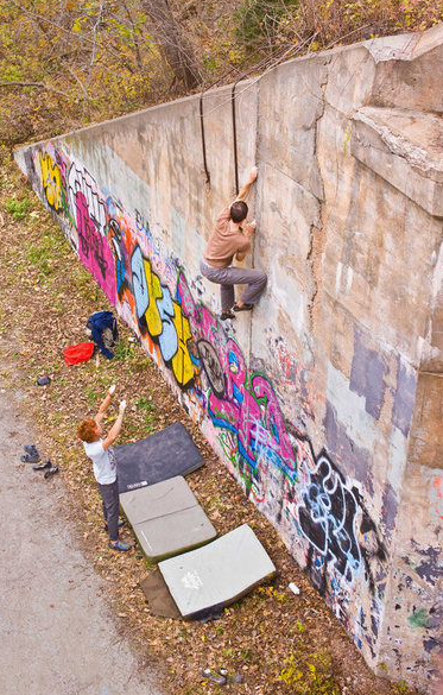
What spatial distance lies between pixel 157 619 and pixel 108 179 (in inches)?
265

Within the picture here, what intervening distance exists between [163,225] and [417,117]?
4855mm

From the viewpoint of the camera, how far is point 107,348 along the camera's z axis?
10.6 m

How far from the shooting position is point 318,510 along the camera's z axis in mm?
6251

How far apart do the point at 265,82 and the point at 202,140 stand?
1.49 metres

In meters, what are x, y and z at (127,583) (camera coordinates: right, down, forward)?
(-1.04, 2.62, 7.12)

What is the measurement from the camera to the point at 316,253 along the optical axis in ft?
17.7

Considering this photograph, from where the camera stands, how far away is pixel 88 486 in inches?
330

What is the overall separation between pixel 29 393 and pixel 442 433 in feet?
23.6

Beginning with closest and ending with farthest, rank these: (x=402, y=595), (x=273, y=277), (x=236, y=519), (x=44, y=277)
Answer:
(x=402, y=595)
(x=273, y=277)
(x=236, y=519)
(x=44, y=277)

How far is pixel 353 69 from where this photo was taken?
4.44 meters

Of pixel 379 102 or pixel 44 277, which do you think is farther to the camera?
pixel 44 277

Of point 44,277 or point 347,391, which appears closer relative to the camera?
point 347,391

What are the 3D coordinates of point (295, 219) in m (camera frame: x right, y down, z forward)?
(0.63, -1.11, 5.53)

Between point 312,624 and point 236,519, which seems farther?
point 236,519

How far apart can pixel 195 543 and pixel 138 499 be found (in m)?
1.03

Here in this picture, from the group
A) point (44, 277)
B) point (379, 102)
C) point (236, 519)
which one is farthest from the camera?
point (44, 277)

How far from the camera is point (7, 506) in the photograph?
8.17m

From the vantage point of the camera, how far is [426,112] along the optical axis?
420cm

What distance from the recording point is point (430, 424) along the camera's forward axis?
4472 mm

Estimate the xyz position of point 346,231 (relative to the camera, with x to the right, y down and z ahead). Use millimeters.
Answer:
(944, -881, 4862)

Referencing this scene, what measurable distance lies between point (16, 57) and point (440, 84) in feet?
43.6

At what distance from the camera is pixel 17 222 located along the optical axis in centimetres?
1479
